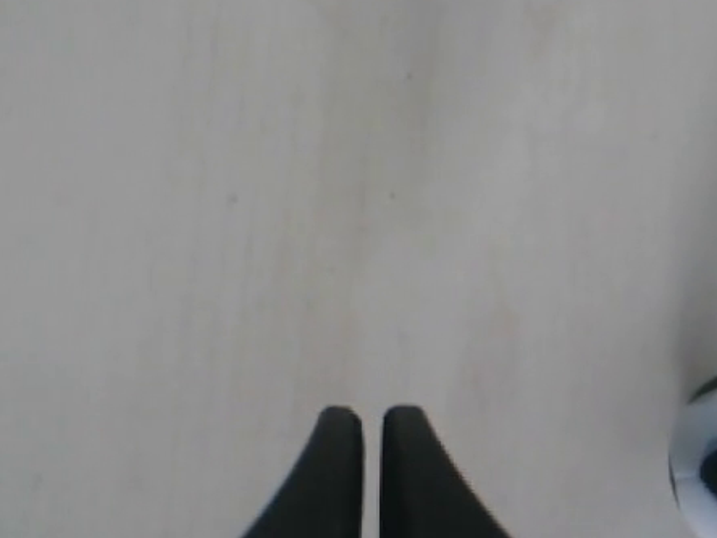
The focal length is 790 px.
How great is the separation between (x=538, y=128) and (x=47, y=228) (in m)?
0.09

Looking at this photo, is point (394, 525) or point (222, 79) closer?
point (394, 525)

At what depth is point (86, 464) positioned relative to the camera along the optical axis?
14.2 centimetres

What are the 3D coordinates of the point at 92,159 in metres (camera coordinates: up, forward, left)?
(0.018, 0.133, 0.044)

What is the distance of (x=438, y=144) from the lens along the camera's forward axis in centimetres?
13.6

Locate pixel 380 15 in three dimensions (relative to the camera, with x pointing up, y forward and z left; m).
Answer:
(0.042, 0.131, -0.004)

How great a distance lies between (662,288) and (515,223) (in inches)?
1.17

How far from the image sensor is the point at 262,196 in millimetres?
136

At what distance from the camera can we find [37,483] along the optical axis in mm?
142

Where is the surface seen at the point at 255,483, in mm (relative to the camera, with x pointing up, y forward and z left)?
(-39, 145, 18)

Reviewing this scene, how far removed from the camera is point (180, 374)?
0.14 metres

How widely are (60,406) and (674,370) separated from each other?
0.11 meters

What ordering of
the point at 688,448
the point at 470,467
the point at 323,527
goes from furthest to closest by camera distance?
1. the point at 470,467
2. the point at 688,448
3. the point at 323,527

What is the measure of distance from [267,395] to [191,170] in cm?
4.1

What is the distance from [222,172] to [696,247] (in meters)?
0.09

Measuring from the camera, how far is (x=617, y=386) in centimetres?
14.5

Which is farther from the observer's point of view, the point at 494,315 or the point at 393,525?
the point at 494,315

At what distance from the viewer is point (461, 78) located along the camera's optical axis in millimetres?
134

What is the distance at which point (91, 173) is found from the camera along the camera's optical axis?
5.25 inches

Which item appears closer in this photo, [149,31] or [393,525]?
[393,525]

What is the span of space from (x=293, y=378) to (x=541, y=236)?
0.166 ft

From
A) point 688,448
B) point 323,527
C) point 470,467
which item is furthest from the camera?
point 470,467

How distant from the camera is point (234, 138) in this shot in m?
0.13
